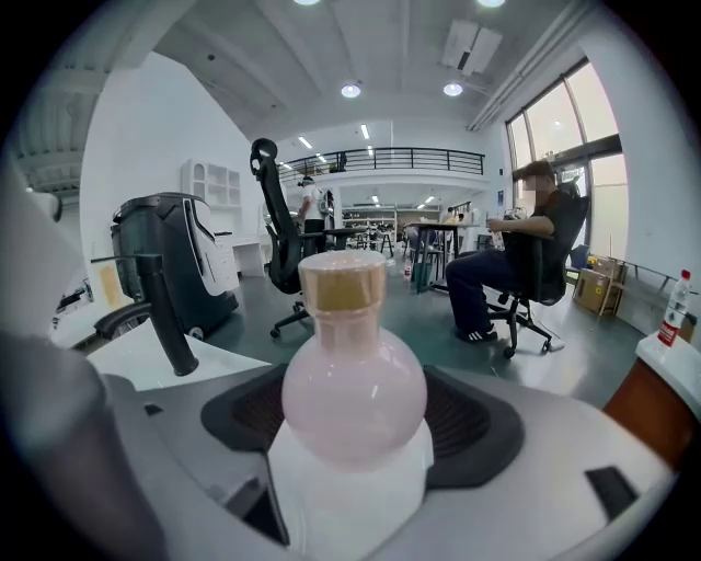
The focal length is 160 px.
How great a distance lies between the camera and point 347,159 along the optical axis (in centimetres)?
516.2

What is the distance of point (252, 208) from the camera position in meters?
2.727

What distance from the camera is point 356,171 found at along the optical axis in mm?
4886

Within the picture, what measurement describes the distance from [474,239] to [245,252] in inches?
261.20

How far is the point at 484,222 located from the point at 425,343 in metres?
5.881

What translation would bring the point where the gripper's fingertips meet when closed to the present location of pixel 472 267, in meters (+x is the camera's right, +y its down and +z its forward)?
(0.696, -0.147, 0.725)

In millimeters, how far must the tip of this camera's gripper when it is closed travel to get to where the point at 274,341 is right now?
1070

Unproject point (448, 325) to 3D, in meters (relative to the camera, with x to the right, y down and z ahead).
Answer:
(0.696, 0.306, 1.093)

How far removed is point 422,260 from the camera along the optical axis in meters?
1.706

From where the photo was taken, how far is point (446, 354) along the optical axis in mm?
814

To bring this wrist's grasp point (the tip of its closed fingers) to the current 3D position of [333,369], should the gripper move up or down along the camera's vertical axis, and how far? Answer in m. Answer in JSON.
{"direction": "up", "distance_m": 0.022}

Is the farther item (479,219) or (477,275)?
(479,219)

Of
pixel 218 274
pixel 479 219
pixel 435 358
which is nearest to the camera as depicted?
pixel 435 358

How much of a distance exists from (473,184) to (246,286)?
690.6cm

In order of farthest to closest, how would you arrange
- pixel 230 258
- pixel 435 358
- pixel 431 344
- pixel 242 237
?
pixel 242 237 > pixel 230 258 > pixel 431 344 > pixel 435 358

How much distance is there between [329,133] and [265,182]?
21.503ft

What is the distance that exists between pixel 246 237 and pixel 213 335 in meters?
1.817

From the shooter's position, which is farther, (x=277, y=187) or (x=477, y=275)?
(x=477, y=275)

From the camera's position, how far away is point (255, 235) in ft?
8.267

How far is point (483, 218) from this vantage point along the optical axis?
4544 mm

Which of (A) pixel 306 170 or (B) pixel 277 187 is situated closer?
(B) pixel 277 187

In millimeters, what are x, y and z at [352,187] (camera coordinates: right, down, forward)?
(-37, -3477, 5479)

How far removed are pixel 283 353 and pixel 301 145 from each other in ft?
24.786

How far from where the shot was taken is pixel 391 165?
16.007 ft

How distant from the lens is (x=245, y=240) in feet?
7.440

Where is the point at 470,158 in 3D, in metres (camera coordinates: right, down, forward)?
(3.907, -4.197, 4.025)

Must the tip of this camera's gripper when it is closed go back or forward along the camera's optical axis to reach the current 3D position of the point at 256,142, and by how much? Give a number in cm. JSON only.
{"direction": "forward", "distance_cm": 52.3}
